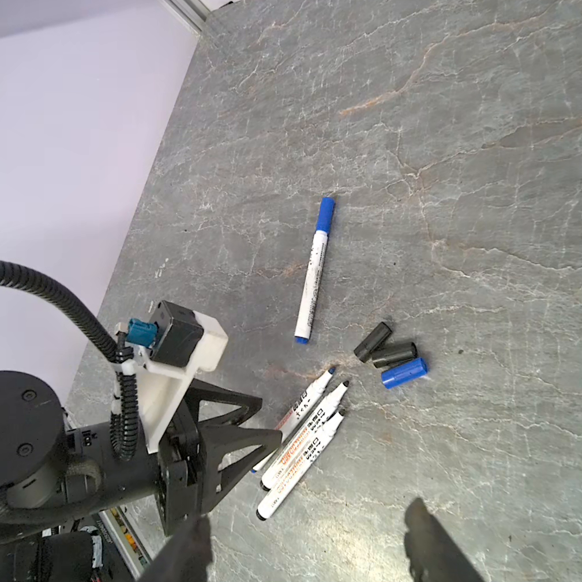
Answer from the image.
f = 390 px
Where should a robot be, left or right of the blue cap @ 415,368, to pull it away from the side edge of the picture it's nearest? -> left
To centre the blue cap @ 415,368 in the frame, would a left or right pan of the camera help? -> right
